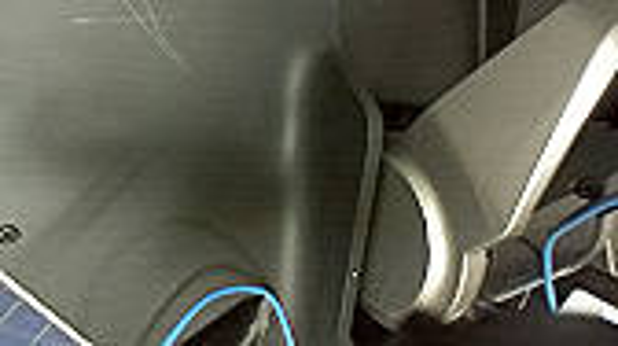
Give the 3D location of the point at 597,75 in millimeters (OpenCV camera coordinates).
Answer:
(113, -41, 126)

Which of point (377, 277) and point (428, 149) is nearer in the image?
point (428, 149)

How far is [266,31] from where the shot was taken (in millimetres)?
186

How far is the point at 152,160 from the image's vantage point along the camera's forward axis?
171mm

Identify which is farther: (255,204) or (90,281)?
(255,204)

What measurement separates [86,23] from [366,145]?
14.5cm

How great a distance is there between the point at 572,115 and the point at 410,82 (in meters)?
0.158

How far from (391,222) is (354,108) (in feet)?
0.229

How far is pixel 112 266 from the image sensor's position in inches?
6.69

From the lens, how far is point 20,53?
0.137 m

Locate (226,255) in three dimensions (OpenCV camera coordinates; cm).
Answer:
(-4.7, 4.4, 19.9)

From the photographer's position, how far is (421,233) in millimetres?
174

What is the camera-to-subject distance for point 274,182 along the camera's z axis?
0.204m

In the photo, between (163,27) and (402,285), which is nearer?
(163,27)

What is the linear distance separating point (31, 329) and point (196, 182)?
1.517 ft

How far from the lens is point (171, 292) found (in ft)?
0.613

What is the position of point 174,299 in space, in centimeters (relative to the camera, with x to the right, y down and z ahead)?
(-7.4, 6.7, 18.9)

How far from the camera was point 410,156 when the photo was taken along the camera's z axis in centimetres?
18.6

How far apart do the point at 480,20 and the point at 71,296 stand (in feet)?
1.234

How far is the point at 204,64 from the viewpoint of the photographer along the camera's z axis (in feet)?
0.570
